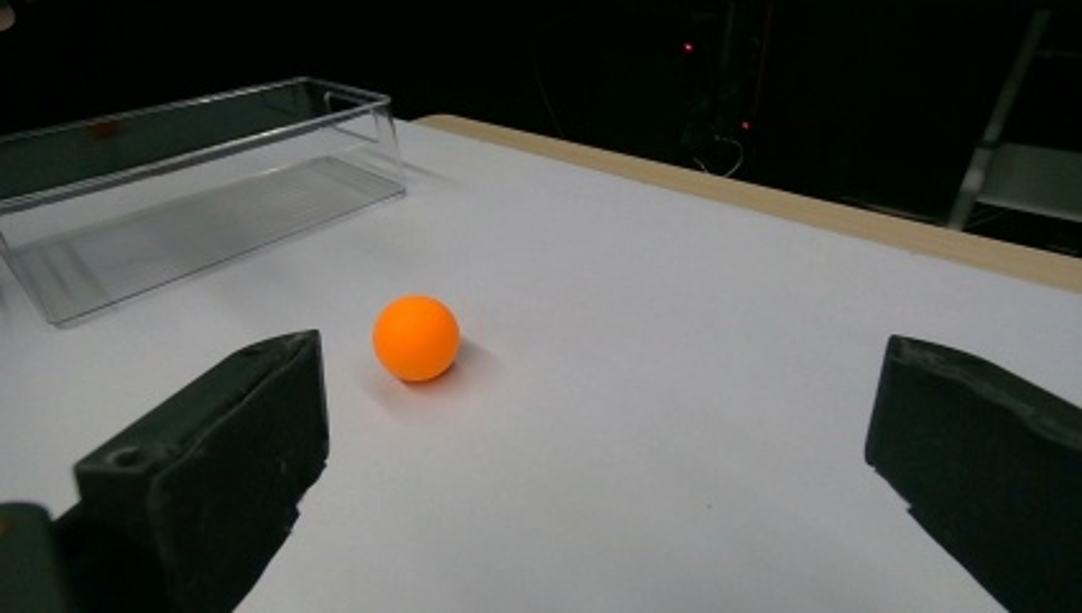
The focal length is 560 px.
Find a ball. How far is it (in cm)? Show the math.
Pixel: (417, 338)
Edge pixels: (385, 308), (449, 371)
Span in the image = sqrt((449 - 385)^2 + (371 - 308)^2) = 90 px
Real span: about 4.1 cm
Distance = focal length * real span / span in the image = 560 * 4.1 / 90 = 25.5 cm
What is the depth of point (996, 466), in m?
0.064
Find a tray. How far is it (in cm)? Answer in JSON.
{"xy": [192, 121], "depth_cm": 44.3}
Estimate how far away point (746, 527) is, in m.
0.193
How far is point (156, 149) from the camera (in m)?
0.430
